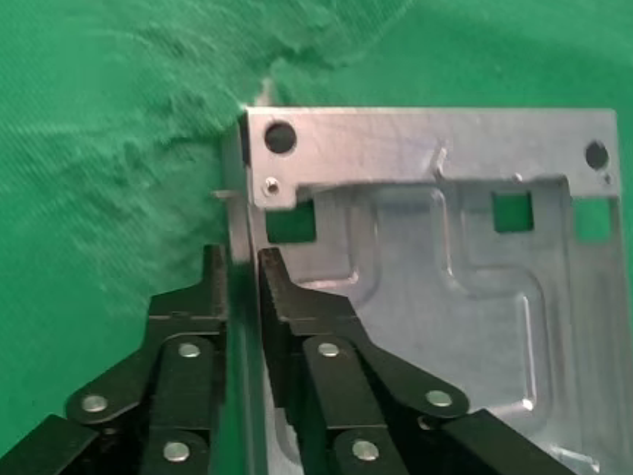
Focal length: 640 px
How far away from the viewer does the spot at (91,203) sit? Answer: around 16.4 centimeters
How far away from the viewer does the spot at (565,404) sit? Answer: around 17.5 centimeters
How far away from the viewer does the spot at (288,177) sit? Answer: around 15.3 centimeters
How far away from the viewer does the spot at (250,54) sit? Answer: around 18.4 centimeters
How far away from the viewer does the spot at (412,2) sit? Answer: around 20.5 centimeters
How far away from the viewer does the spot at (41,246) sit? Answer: around 15.9 centimeters
